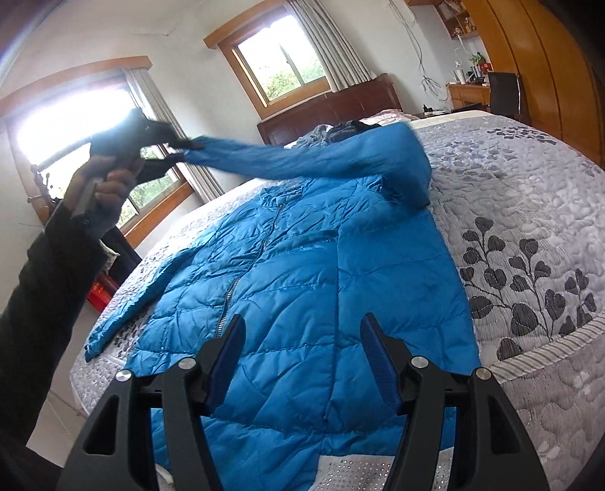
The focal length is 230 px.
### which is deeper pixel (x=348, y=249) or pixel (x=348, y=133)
pixel (x=348, y=133)

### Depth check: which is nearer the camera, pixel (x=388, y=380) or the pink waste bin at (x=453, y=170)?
The camera can't see the pink waste bin from here.

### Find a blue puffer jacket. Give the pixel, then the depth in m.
(x=303, y=272), 0.231 metres

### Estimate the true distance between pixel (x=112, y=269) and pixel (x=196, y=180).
1.319 metres

